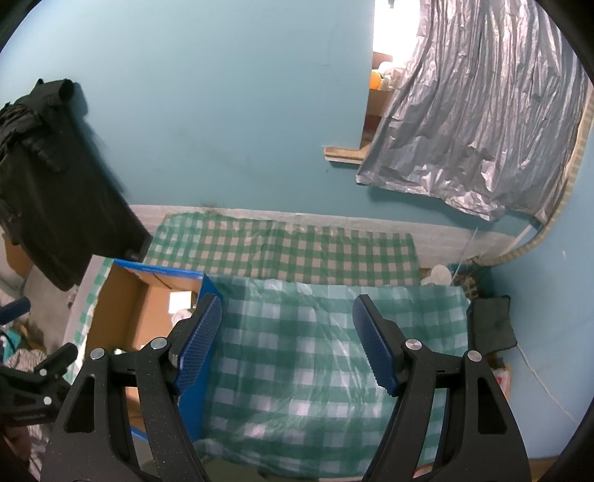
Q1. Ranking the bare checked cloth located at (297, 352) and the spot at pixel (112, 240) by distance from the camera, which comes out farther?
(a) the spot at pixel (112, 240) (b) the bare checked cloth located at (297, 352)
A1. a

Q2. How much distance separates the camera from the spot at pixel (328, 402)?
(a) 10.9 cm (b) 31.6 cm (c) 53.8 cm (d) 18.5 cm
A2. b

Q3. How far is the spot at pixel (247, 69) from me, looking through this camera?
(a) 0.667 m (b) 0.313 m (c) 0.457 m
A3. c

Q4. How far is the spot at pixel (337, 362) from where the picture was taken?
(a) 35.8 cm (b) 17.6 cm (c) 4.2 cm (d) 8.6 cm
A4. a

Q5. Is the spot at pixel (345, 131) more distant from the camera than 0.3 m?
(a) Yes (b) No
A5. a

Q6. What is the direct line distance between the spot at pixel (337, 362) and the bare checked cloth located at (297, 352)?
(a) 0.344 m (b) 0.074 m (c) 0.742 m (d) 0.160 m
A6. b

